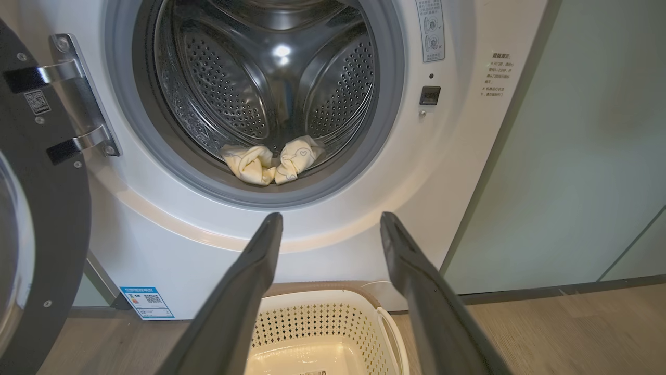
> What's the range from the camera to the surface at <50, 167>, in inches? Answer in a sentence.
The surface at <50, 167> lies at roughly 9.4 inches from the camera.
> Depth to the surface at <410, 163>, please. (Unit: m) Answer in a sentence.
The camera sees the surface at <410, 163> at a depth of 0.351 metres.
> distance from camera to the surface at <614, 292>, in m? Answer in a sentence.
The surface at <614, 292> has a depth from the camera of 0.640 metres.
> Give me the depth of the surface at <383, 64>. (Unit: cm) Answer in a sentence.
The distance from the camera to the surface at <383, 64> is 27.8 centimetres.
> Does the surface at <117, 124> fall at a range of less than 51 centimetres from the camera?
Yes
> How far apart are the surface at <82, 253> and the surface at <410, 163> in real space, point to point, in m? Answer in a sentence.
Between the surface at <82, 253> and the surface at <410, 163>, the distance is 0.419 metres.
